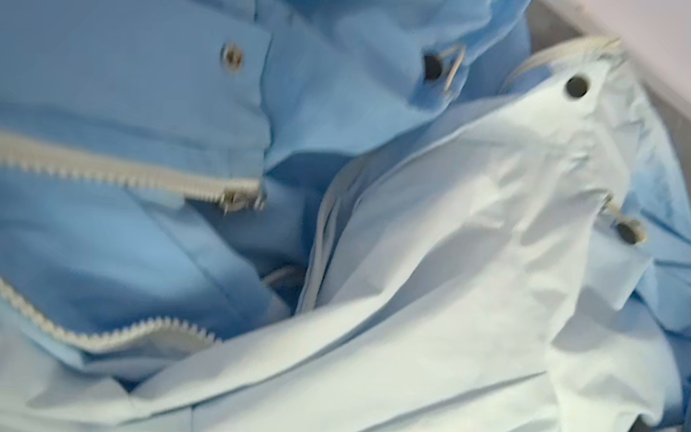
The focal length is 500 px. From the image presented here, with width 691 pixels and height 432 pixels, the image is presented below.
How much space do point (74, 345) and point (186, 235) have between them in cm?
5.1

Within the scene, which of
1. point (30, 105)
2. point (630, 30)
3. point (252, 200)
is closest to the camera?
point (30, 105)

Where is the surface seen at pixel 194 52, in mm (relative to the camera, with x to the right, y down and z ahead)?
(-54, -56, 190)

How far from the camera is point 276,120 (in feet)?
0.729

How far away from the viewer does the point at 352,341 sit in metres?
0.202

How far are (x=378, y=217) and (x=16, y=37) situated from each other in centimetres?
15.0

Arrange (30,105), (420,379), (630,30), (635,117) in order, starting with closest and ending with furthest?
1. (30,105)
2. (420,379)
3. (635,117)
4. (630,30)

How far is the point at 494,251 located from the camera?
24.6 centimetres

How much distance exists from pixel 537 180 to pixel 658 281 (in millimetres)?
187

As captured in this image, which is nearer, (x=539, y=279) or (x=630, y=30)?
(x=539, y=279)

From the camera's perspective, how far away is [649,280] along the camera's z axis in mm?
360

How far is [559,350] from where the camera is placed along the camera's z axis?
0.815 ft

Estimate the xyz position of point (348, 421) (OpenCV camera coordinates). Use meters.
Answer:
(0.002, 0.077, 0.198)

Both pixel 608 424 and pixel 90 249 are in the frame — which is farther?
pixel 608 424

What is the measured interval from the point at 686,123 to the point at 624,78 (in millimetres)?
249

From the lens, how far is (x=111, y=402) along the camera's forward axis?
0.527 ft

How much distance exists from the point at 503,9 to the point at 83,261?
0.260 metres

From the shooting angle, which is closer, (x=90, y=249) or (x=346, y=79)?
(x=90, y=249)

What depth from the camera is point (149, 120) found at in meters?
0.180

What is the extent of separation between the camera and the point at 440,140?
269mm

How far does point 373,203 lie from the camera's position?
25.1 centimetres

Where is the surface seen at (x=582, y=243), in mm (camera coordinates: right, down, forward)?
(136, 15, 274)

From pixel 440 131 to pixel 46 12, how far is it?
18.2cm
